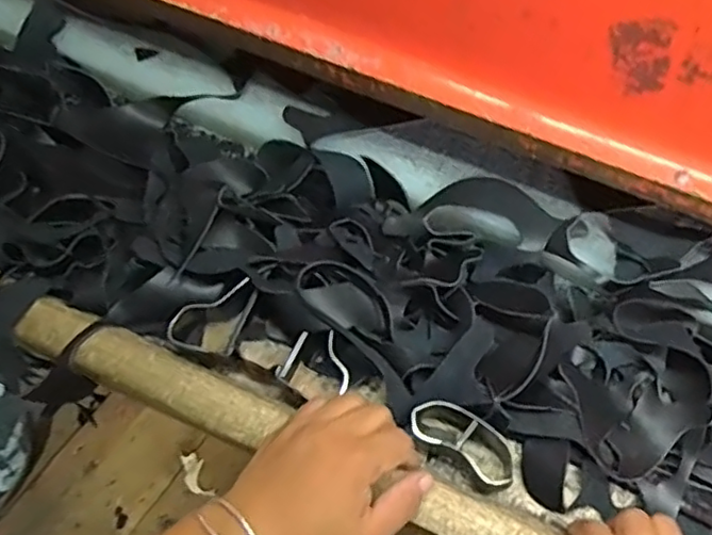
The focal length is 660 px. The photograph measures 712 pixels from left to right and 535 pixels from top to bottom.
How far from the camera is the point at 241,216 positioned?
524 millimetres

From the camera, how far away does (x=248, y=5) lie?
0.530m

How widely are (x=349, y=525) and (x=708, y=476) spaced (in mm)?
251

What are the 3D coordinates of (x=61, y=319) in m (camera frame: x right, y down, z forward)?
(-0.206, 0.039, 0.493)

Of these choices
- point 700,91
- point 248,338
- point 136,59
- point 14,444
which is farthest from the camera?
point 14,444

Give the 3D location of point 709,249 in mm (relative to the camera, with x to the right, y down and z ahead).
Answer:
(272, -14, 482)

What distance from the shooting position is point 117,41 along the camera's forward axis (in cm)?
61.7

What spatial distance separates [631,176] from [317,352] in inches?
10.22

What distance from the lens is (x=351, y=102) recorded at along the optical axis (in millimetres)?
551

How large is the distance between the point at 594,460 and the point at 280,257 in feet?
0.860

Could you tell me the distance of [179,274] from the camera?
49.9 cm

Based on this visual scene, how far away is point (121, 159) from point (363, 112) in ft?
0.668

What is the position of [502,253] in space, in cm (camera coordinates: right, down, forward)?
(11.5, -1.0, 50.4)

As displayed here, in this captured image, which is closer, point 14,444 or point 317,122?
point 317,122

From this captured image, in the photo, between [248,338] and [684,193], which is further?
[248,338]

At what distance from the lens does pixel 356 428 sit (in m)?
0.395

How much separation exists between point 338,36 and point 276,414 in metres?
0.283

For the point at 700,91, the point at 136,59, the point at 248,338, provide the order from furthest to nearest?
1. the point at 136,59
2. the point at 248,338
3. the point at 700,91

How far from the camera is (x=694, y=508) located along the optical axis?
0.410 m

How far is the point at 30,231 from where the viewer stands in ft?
1.708

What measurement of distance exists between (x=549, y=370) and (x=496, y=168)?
0.178 meters

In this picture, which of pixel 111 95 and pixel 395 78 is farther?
pixel 111 95

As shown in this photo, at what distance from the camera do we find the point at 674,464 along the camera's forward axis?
43.0 centimetres
